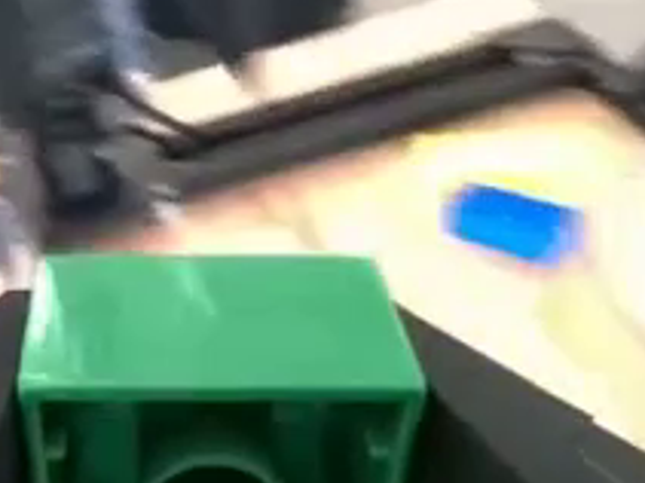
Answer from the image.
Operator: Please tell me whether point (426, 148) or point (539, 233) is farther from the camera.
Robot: point (426, 148)
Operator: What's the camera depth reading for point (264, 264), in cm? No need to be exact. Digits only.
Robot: 10
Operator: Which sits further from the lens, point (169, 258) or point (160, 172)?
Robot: point (160, 172)
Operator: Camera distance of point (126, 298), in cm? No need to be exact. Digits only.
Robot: 9
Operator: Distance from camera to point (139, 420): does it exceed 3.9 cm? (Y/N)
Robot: Y.
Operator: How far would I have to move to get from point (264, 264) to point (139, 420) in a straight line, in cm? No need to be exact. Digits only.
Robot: 2
